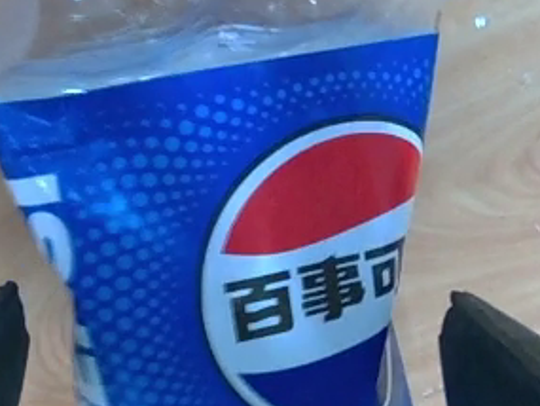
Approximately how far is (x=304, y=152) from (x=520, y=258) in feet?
0.317

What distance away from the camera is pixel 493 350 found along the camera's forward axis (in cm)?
12.1

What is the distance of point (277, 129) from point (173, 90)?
0.046ft

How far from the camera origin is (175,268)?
107 mm

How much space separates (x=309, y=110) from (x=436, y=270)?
0.299 feet

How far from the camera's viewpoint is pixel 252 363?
0.375 ft

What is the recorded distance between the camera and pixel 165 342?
0.111 metres

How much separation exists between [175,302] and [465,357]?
5.2cm

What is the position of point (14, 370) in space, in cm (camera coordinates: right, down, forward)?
(-4.4, 2.9, 13.9)

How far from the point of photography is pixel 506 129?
6.69 inches

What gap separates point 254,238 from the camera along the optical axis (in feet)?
0.352

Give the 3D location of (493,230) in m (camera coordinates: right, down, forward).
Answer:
(0.049, 0.006, 0.181)

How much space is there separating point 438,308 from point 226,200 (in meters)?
0.099

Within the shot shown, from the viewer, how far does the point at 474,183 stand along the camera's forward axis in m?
0.175

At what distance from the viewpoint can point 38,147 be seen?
10.0 centimetres

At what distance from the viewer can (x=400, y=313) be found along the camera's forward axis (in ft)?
0.624

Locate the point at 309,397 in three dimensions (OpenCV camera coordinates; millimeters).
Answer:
(6, 28, 119)
